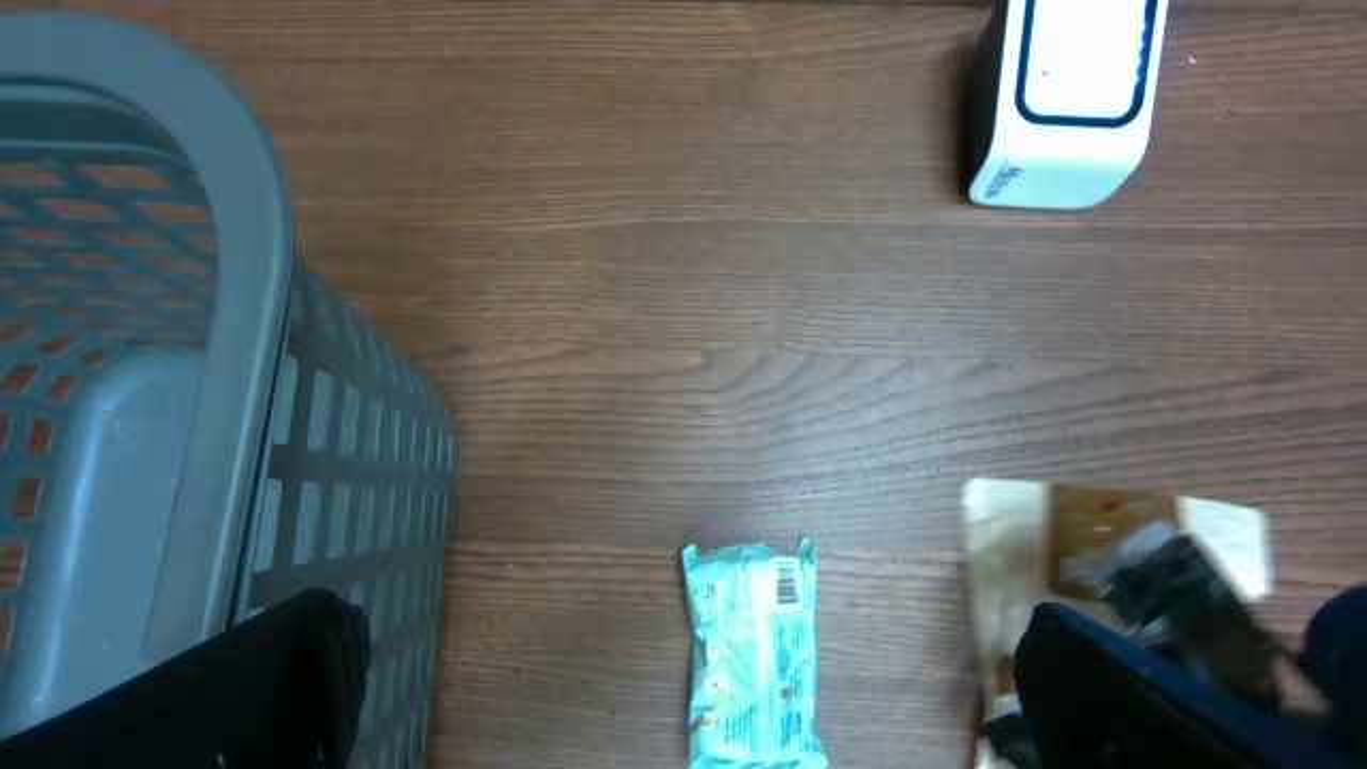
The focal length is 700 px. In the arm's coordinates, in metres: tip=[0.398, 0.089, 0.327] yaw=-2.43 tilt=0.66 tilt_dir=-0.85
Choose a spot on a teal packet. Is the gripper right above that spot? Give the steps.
Teal packet: at (752, 579)
Where the gripper would land: (687, 553)
Error right in the picture ≈ 0.037 m
Error up in the picture ≈ -0.014 m
Picture right, in the arm's axes = (cos(yaw), sin(yaw)) = (cos(-2.43), sin(-2.43)) = (-0.757, -0.653)
Picture up, in the arm's axes = (-sin(yaw), cos(yaw)) = (0.653, -0.757)
Move = error right · picture right + error up · picture up = 0.037 · (-0.757, -0.653) + (-0.014) · (0.653, -0.757) = (-0.037, -0.014) m
New position = tip + move = (0.398, 0.089) + (-0.037, -0.014) = (0.361, 0.075) m
Distance to move = √((-0.037)² + (-0.014)²) = 0.040 m
Lined up (within 0.02 m)? 0.040 ≥ 0.02, so no
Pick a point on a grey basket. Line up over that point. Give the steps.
Grey basket: at (229, 445)
Where the gripper would land: (687, 553)
Error right in the picture ≈ -0.100 m
Error up in the picture ≈ 0.031 m
Picture right, in the arm's axes = (cos(yaw), sin(yaw)) = (cos(-2.43), sin(-2.43)) = (-0.757, -0.653)
Picture up, in the arm's axes = (-sin(yaw), cos(yaw)) = (0.653, -0.757)
Move = error right · picture right + error up · picture up = -0.100 · (-0.757, -0.653) + 0.031 · (0.653, -0.757) = (0.096, 0.042) m
New position = tip + move = (0.398, 0.089) + (0.096, 0.042) = (0.494, 0.131) m
Distance to move = √(0.096² + 0.042²) = 0.105 m
Already lined up (within 0.02 m)? 0.105 ≥ 0.02, so no
